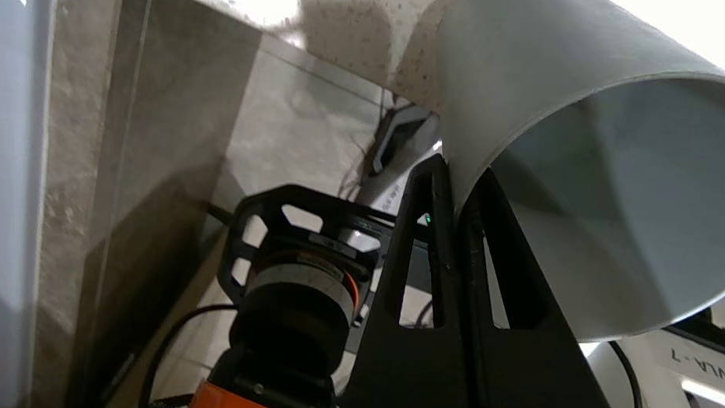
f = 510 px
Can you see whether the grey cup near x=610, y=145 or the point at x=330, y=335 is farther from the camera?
point at x=330, y=335
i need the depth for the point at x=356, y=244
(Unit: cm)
41.8
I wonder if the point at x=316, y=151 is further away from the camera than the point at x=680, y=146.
yes
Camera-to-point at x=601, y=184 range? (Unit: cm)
16.7
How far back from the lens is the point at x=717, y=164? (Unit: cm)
12.7
